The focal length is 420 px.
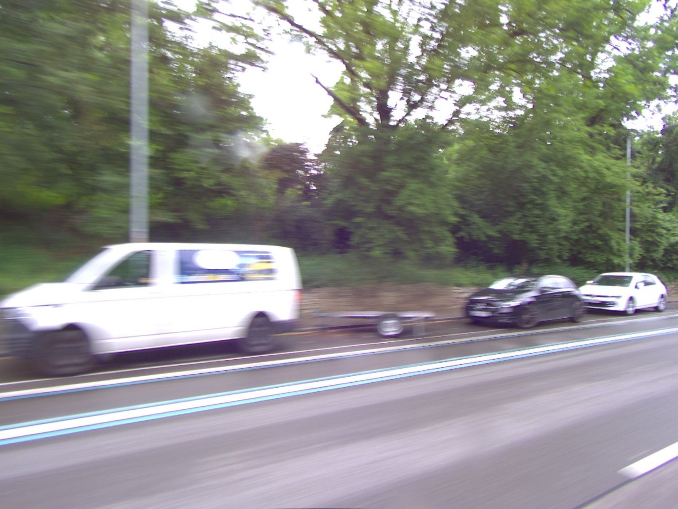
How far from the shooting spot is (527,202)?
17.9 metres

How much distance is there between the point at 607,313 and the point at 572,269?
700cm

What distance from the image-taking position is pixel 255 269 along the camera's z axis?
7680 mm

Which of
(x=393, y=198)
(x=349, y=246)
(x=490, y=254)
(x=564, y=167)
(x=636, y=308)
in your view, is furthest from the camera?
(x=490, y=254)

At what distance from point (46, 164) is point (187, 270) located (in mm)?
7570

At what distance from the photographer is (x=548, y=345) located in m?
8.15

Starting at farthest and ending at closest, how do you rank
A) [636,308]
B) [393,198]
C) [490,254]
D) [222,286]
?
[490,254] > [636,308] > [393,198] > [222,286]

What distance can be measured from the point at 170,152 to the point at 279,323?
777cm

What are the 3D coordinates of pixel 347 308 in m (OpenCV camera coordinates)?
(0.19, 1.23, 9.94)

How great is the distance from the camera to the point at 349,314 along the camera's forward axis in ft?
33.2

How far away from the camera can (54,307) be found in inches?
229

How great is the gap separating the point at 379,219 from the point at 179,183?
6961mm

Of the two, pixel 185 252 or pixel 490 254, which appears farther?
pixel 490 254

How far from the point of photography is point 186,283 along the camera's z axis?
6880mm

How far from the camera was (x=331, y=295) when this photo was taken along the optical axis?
13287 millimetres

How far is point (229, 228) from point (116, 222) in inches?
174

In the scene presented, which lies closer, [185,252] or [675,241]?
[185,252]

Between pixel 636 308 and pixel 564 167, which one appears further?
pixel 564 167

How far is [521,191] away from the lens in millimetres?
18264

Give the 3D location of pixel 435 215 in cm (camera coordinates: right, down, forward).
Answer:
(355, -138, 1561)

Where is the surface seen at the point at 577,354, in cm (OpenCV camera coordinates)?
(410, 165, 734)

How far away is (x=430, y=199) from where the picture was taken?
1508cm

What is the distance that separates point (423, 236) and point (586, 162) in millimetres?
10444
